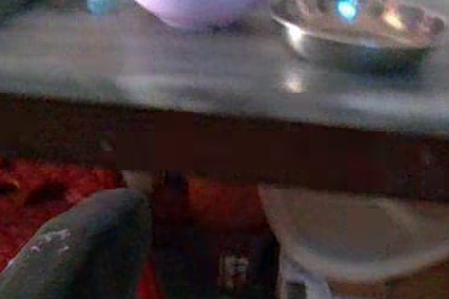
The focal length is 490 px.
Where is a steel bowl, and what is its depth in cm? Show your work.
Position in the image: (349, 29)
Edge pixels: (273, 16), (440, 44)
Span in the image = √((440 − 273)² + (44 − 16)²) = 169 px
Actual span ≈ 12.7 cm
Depth = focal length × actual span ÷ span in the image = 490 × 12.7 ÷ 169 = 36.8 cm
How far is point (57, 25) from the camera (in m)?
0.367
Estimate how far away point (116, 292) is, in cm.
8.1
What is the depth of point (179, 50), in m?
0.355
